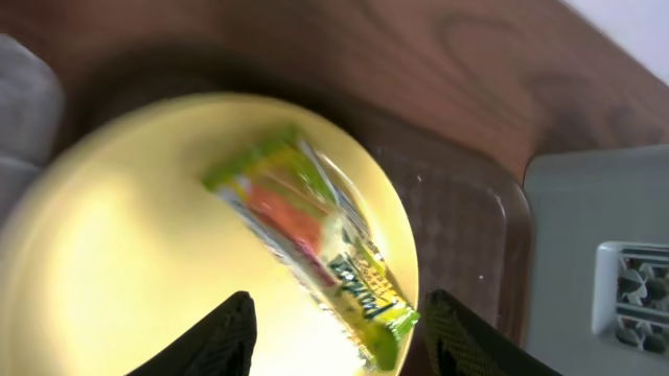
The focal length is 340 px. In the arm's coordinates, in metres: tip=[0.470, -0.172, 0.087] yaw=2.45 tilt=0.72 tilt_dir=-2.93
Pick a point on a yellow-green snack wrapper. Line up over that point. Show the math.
Yellow-green snack wrapper: pixel (313, 245)
Where the gripper would land: (252, 268)
Error right in the image ≈ 0.027 m
Error up in the image ≈ 0.012 m
Image right, in the arm's axes = (cos(yaw), sin(yaw)) = (cos(2.45), sin(2.45)) = (-0.770, 0.638)
Image up, in the arm's axes = (-sin(yaw), cos(yaw)) = (-0.638, -0.770)
Move = error right × image right + error up × image up = 0.027 × (-0.770, 0.638) + 0.012 × (-0.638, -0.770) = (-0.028, 0.008) m
Goal = tip + move = (0.470, -0.172) + (-0.028, 0.008) = (0.442, -0.164) m
Length of the move = √((-0.028)² + 0.008²) = 0.029 m
Lined up before moving (within 0.02 m)? 0.029 ≥ 0.02, so no
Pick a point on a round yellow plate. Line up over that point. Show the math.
Round yellow plate: pixel (115, 230)
Where the gripper would land: (252, 268)
Error right in the image ≈ -0.060 m
Error up in the image ≈ 0.019 m
Image right, in the arm's axes = (cos(yaw), sin(yaw)) = (cos(2.45), sin(2.45)) = (-0.770, 0.638)
Image up, in the arm's axes = (-sin(yaw), cos(yaw)) = (-0.638, -0.770)
Move = error right × image right + error up × image up = -0.060 × (-0.770, 0.638) + 0.019 × (-0.638, -0.770) = (0.034, -0.053) m
Goal = tip + move = (0.470, -0.172) + (0.034, -0.053) = (0.504, -0.225) m
Length of the move = √(0.034² + (-0.053)²) = 0.063 m
Lined up before moving (within 0.02 m)? 0.063 ≥ 0.02, so no
